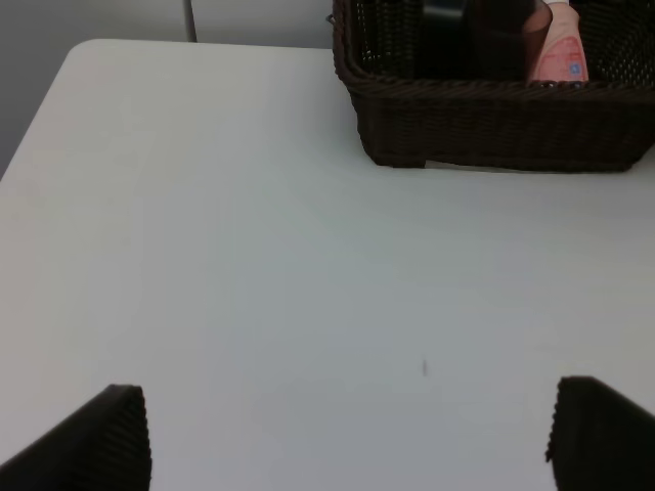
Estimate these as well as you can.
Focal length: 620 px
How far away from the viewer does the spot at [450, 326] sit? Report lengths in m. 0.440 m
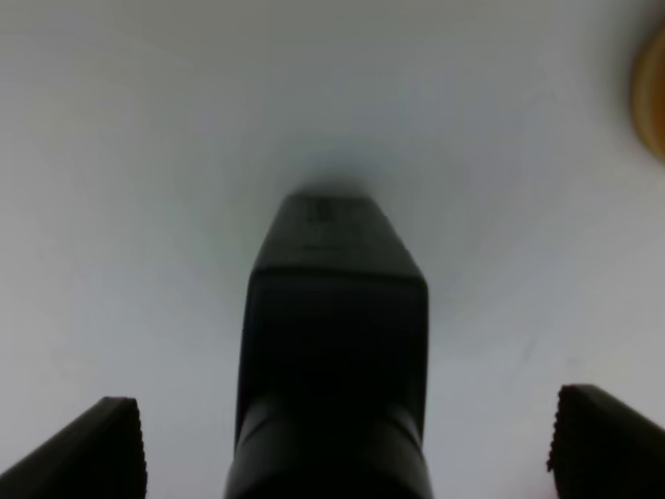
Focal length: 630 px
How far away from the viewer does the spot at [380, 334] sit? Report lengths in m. 0.107 m
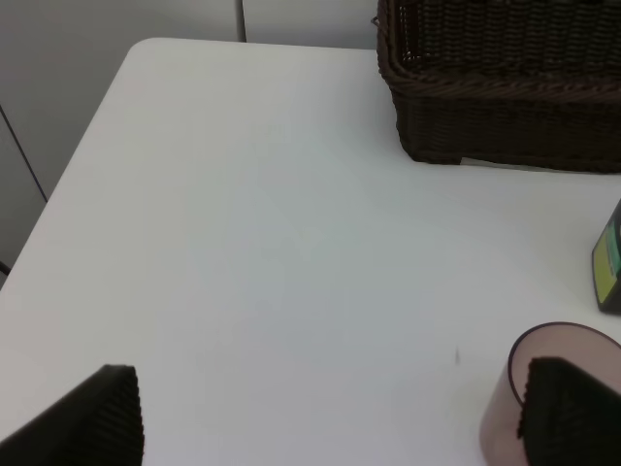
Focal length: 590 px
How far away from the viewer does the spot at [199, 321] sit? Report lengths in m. 0.431 m
